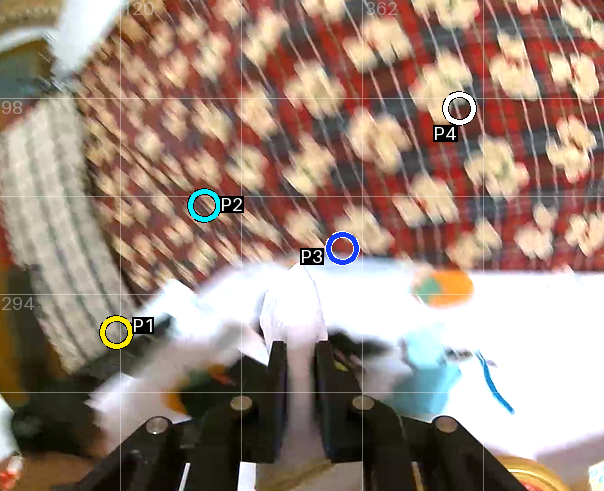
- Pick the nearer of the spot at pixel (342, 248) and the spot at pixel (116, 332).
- The spot at pixel (342, 248)
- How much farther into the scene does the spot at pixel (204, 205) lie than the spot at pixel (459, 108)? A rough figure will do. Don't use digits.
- Eleven inches
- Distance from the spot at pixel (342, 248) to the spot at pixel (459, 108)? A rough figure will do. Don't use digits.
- Ten inches
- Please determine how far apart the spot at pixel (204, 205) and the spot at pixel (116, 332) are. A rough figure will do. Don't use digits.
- Twenty-five inches
